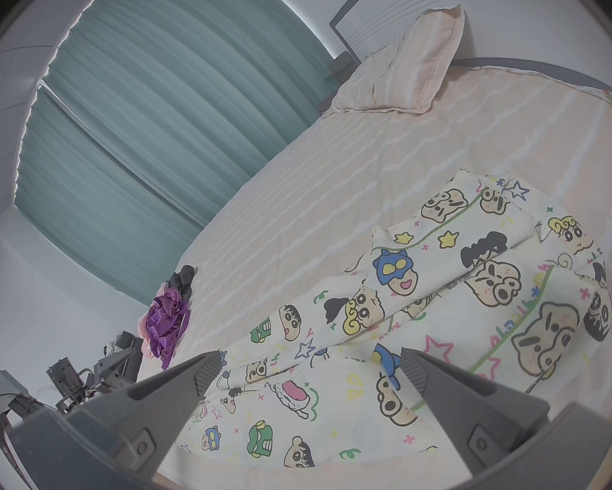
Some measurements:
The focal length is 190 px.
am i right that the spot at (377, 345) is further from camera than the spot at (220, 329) no
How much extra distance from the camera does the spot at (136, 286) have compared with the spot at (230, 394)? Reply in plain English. The spot at (136, 286) is more remote from the camera than the spot at (230, 394) by 1599 millimetres.
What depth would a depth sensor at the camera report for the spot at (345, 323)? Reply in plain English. In this image, the depth of the spot at (345, 323) is roughly 167 millimetres.
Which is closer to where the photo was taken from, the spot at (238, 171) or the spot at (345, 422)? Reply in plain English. Weighing the spot at (238, 171) against the spot at (345, 422) for camera distance, the nearer is the spot at (345, 422).
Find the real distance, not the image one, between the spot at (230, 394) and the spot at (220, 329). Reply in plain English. The estimated distance from the spot at (220, 329) to the spot at (230, 394) is 173 millimetres.
